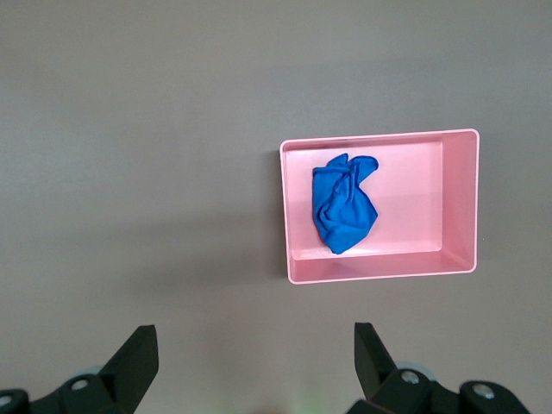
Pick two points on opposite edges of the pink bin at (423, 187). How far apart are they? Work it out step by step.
True size ≈ 33.5 cm
Opposite edges: (284, 212), (477, 200)
Size in the image = √((477 − 284)² + (212 − 200)²) = 193 px
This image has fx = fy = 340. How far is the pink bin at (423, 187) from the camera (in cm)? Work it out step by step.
Distance from the camera = focal length × true size / size in the image = 340 × 33.5 / 193 = 59.0 cm
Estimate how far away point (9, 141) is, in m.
0.630
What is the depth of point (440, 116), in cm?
61.7
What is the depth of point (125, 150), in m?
0.631
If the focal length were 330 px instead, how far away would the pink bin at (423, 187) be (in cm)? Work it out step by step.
Distance from the camera = focal length × true size / size in the image = 330 × 33.5 / 193 = 57.3 cm
